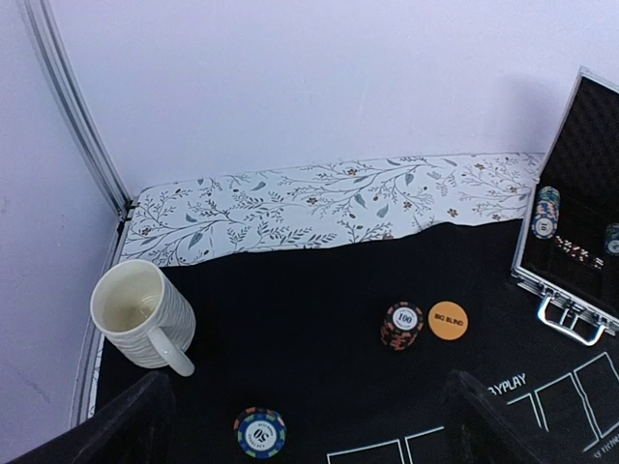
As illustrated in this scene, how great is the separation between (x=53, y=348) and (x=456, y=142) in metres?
0.703

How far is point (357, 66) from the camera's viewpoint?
0.426 metres

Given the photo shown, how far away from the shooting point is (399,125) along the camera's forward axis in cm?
50.3

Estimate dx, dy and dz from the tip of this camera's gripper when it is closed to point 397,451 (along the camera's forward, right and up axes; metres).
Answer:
(0.164, 0.087, -0.162)

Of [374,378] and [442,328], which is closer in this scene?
[374,378]

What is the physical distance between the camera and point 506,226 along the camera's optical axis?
433mm

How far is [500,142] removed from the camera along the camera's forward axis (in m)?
0.541

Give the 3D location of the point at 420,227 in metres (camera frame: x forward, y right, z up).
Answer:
(0.444, 0.159, 0.001)

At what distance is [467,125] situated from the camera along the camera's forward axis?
1.674 feet

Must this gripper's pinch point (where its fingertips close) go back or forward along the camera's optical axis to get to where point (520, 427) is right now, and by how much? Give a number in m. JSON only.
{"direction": "back", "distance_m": 0.038}

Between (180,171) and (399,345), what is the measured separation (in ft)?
1.418

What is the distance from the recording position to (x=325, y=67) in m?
0.424

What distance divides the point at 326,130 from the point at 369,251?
0.207m

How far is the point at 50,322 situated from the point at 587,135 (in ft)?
2.572

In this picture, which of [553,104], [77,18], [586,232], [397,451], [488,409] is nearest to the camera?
[488,409]

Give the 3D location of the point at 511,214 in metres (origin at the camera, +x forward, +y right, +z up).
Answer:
(0.452, 0.322, 0.022)

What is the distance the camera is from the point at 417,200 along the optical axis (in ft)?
1.574

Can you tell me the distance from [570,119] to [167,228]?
62.1 centimetres

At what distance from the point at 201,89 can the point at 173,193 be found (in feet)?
0.608

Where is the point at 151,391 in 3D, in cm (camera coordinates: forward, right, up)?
(8.1, -4.5, -4.8)

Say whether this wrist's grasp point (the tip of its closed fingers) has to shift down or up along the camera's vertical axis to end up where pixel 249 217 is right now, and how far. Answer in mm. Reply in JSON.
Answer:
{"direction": "up", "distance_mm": 67}

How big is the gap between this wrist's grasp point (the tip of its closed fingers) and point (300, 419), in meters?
0.236

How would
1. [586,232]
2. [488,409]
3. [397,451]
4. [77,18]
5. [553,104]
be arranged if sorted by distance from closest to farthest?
1. [488,409]
2. [397,451]
3. [77,18]
4. [586,232]
5. [553,104]

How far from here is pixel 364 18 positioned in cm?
37.4

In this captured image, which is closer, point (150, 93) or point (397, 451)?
point (397, 451)

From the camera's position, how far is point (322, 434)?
10.86 inches

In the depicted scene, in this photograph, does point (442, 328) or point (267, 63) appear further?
point (267, 63)
